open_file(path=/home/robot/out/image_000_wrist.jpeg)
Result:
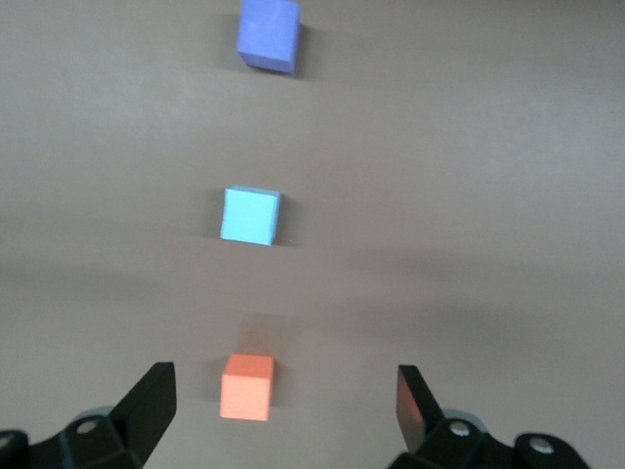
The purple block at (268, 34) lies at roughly 16.3 inches from the camera.
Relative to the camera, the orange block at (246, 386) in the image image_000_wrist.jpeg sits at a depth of 19.6 inches.
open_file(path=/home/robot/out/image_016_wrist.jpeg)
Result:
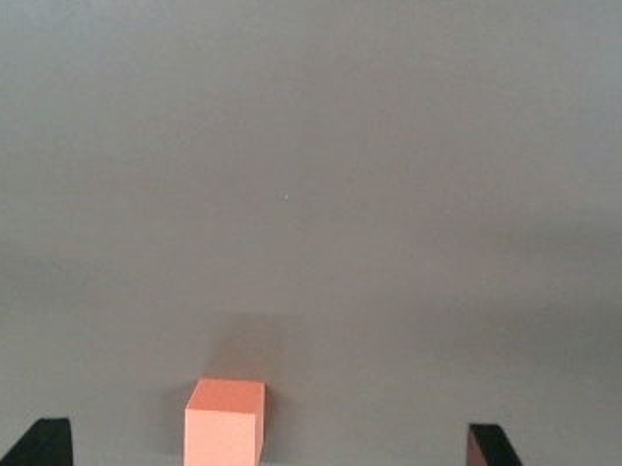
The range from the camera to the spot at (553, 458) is 24.8 inches.
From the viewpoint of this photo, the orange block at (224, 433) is 22.7 inches away.
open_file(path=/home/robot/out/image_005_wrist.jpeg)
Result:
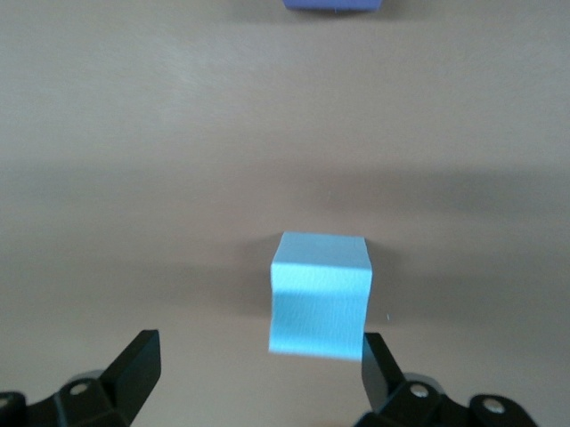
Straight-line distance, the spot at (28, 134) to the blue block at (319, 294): 10.0 inches.
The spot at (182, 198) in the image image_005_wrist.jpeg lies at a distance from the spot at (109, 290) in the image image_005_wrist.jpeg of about 4.3 inches.
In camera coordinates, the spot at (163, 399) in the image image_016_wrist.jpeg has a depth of 25.0 inches.
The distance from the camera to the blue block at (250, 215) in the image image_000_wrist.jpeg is 17.7 inches.
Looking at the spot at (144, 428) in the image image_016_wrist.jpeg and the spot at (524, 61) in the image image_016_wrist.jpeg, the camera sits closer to the spot at (524, 61) in the image image_016_wrist.jpeg.
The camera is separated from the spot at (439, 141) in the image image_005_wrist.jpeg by 9.2 inches.
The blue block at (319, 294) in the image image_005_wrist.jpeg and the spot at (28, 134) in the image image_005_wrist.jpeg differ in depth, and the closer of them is the blue block at (319, 294) in the image image_005_wrist.jpeg.
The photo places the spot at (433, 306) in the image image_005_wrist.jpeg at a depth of 10.4 inches.
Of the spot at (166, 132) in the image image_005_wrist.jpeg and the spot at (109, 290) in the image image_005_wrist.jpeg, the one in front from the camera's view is the spot at (166, 132) in the image image_005_wrist.jpeg.
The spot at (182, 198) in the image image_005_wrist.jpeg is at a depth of 10.4 inches.
